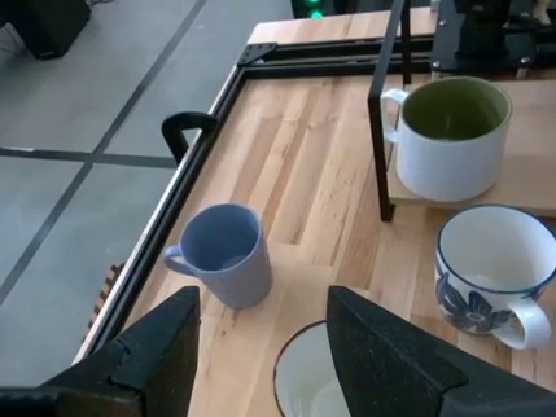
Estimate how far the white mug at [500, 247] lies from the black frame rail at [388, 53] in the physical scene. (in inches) 8.1 in
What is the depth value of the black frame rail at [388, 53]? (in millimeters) 400 mm
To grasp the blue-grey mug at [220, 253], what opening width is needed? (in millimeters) 108 mm
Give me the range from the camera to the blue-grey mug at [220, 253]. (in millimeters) 481 mm
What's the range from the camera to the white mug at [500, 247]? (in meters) 0.358 m
